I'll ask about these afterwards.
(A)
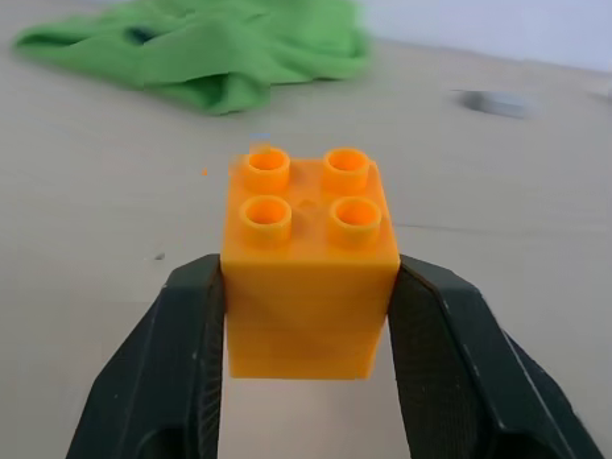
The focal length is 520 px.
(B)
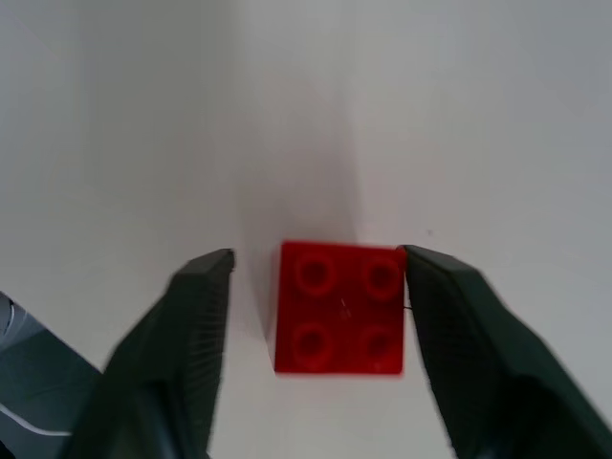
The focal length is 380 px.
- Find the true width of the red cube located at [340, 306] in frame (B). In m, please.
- approx. 0.031 m
